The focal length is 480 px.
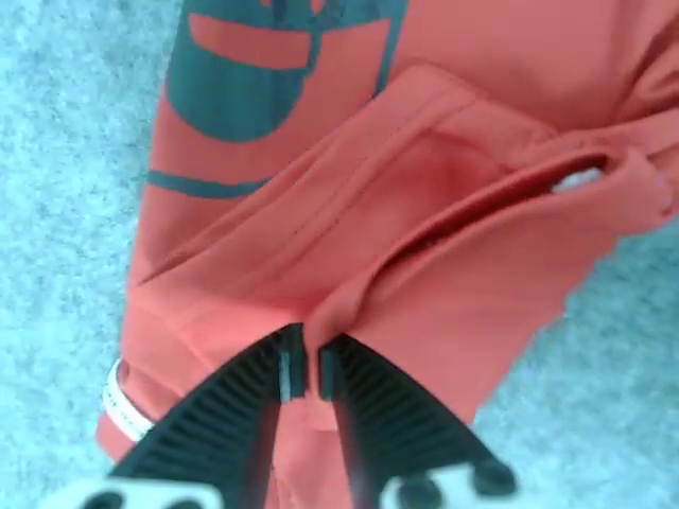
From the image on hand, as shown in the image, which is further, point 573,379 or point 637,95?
point 573,379

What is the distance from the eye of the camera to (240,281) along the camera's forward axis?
5.41 inches

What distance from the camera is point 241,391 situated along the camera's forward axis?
0.103 meters

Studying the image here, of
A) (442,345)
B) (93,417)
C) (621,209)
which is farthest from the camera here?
(93,417)

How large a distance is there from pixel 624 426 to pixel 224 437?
13.1 centimetres

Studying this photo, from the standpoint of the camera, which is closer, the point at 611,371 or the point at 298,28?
the point at 298,28

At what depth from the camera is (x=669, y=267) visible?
5.36 inches

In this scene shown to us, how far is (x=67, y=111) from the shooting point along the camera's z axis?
0.479 ft

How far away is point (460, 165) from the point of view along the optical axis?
127 millimetres

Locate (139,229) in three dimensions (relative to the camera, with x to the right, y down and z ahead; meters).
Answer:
(-0.056, -0.007, 0.136)

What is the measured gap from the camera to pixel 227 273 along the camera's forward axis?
0.137 m

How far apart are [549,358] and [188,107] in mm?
130

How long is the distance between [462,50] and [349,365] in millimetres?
82

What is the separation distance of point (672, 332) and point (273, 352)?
0.117m

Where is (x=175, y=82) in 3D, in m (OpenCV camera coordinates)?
(-0.044, -0.047, 0.129)

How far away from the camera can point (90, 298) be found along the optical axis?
0.165m

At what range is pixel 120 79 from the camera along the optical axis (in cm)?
14.1
